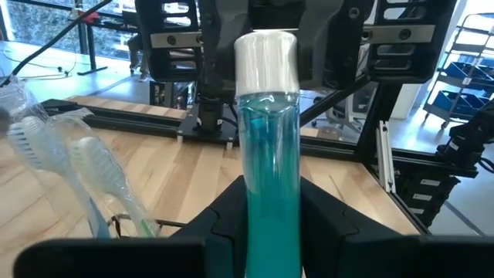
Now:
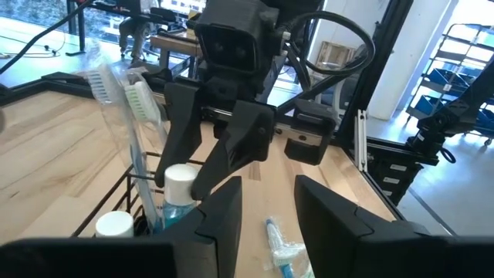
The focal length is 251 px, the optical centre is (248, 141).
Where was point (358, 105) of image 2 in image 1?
[379, 115]
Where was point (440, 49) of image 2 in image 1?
[455, 41]
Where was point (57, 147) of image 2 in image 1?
[37, 190]
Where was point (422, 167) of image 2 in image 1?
[458, 180]
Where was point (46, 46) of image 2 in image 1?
[59, 68]
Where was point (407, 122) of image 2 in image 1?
[425, 120]
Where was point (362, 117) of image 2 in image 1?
[385, 129]
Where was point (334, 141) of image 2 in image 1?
[353, 157]
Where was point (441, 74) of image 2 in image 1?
[459, 67]
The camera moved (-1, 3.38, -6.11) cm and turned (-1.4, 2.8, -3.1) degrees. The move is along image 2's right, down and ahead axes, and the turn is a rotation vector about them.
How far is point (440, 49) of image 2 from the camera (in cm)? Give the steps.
In image 1: (455, 41)
Lens distortion: small
Without the rotation = (455, 41) rotated by (1.4, -2.8, 3.1) degrees = (442, 49)
Shift in x = 442 - 440 = 2 px, too small to triangulate
Depth ≈ 368.6 cm
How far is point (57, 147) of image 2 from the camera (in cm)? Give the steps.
In image 1: (37, 190)
Lens distortion: small
Without the rotation = (37, 190) rotated by (1.4, -2.8, 3.1) degrees = (14, 173)
Shift in x = 14 - 57 = -43 px
Pixels from centre = 14 - 248 = -234 px
Depth = (focal length * move right - pixels from centre * move ahead) / shift = (251 * (-1) - (-234) * (-6.11)) / (-43) = (-251 - 1429.74) / (-43) = -1680.74 / (-43) = 39.1 cm
